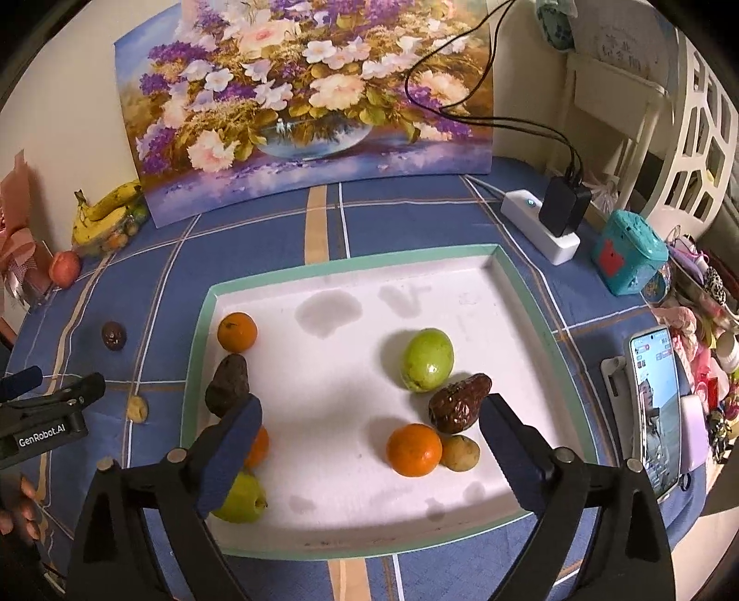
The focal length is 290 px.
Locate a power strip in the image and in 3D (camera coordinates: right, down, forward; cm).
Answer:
(540, 227), at (20.5, -10.7, 27.9)

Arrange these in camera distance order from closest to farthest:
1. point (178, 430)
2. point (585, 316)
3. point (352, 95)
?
point (178, 430), point (585, 316), point (352, 95)

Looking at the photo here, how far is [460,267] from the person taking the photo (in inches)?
10.62

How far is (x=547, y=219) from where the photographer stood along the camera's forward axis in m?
0.269

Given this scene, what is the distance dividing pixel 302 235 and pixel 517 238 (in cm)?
26.0

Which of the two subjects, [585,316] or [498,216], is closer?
[585,316]

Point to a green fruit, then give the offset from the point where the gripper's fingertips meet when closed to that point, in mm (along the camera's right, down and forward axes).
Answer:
(427,359), offset (38, -8, 54)

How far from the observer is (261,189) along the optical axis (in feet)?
1.238

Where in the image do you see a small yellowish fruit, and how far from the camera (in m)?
(459, 453), 0.156 m

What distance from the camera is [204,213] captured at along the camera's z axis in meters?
0.381

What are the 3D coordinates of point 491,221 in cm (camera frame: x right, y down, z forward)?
(15.8, -12.2, 32.3)

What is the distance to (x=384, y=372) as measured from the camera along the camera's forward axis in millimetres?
215

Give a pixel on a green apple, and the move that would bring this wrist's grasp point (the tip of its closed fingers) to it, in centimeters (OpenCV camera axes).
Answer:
[240,501], offset (-7.9, 7.6, 0.4)

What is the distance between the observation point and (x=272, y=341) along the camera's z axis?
0.772 feet

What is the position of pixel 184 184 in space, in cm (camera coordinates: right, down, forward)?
(-29.2, -21.0, 34.3)

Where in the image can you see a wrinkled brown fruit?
[459,408]

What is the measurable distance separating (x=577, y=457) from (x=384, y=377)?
160 millimetres

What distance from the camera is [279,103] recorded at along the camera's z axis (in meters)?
0.294

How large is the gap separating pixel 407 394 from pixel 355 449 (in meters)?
0.055

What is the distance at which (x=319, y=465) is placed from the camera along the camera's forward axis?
0.577ft

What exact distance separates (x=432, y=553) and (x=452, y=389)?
0.384ft

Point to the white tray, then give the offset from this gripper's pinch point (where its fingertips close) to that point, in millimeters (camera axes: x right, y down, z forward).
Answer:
(350, 266), offset (-17, -83, 125)
